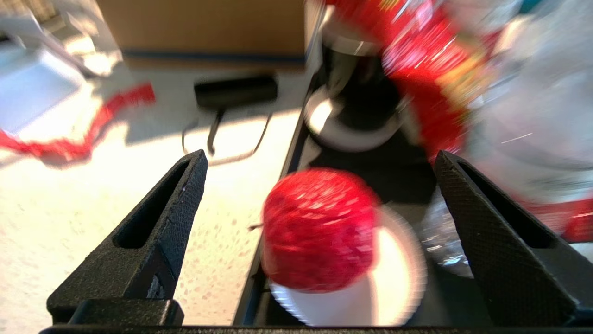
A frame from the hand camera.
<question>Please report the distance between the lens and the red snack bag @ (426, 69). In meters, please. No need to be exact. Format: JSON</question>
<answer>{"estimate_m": 0.28}</answer>
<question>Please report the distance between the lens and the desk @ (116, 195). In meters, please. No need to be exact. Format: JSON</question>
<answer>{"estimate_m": 0.29}</answer>
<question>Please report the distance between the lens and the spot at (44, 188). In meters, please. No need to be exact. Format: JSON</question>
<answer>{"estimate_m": 0.30}</answer>
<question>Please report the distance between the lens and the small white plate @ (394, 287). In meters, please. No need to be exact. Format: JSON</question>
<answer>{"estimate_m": 0.22}</answer>
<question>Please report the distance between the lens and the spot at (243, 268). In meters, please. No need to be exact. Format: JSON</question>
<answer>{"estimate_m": 0.24}</answer>
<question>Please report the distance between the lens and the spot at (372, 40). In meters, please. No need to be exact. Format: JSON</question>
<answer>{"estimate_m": 0.29}</answer>
